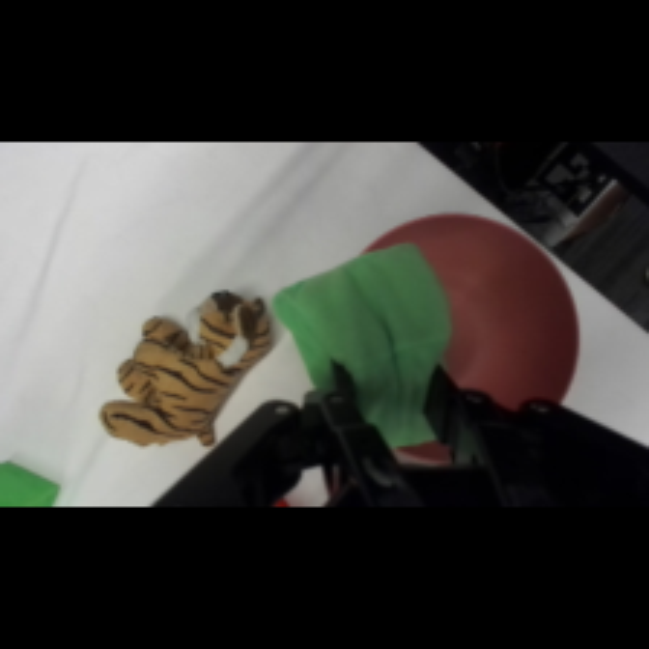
distance from the surface at (88, 395) to the surface at (531, 479)? Answer in a sentence.
=> Taking depth into account, the surface at (88, 395) and the surface at (531, 479) are 35.0 cm apart.
For this image, is the camera closer to the surface at (531, 479) or not, when compared with the surface at (128, 328)?
=> Yep.
From the camera's point of view, is the surface at (88, 395) more than 80 cm away?
=> Nope.
Give the depth of the surface at (296, 427) relative to the camera. Answer in a sentence.
=> The surface at (296, 427) has a depth from the camera of 11.0 cm.
Depth of the surface at (239, 163) from the viewer? Answer in a sentence.
=> Relative to the camera, the surface at (239, 163) sits at a depth of 31.0 cm.
